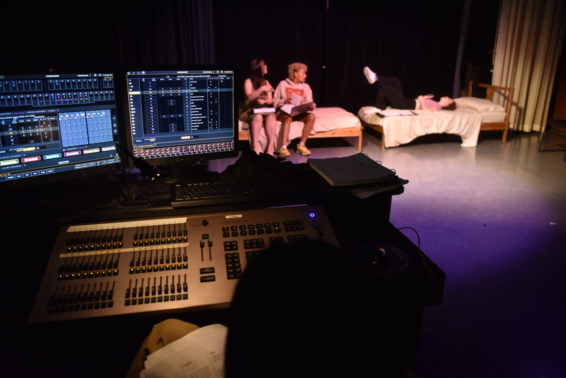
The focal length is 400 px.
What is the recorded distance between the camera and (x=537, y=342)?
1.86 metres

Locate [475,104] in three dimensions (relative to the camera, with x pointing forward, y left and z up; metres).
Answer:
(5.54, -2.66, 1.17)

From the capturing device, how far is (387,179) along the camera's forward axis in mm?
1382

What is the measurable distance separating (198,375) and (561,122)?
5.20 metres

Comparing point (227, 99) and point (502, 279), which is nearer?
point (227, 99)

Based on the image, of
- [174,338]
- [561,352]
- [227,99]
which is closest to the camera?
[174,338]

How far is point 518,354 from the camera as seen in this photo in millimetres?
1793

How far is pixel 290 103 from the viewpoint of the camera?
5.08m

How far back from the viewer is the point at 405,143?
17.4 feet

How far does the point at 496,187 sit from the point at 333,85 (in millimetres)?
3365

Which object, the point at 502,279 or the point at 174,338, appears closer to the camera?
the point at 174,338

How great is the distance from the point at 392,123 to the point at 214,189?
13.8 ft

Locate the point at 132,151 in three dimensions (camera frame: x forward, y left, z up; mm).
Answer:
(1419, 530, 133)

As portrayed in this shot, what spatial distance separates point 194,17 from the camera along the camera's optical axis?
5.46 meters

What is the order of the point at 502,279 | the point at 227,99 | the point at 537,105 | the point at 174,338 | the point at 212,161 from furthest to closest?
1. the point at 537,105
2. the point at 212,161
3. the point at 502,279
4. the point at 227,99
5. the point at 174,338

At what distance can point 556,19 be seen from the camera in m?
5.50

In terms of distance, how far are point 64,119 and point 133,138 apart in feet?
0.75

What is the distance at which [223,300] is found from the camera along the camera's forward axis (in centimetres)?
102

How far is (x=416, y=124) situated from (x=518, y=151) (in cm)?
130

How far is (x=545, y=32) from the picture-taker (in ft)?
18.3

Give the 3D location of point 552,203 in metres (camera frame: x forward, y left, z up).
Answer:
(3.42, -2.30, -0.13)

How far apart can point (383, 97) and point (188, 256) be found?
5022 mm

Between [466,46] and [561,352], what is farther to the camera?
[466,46]
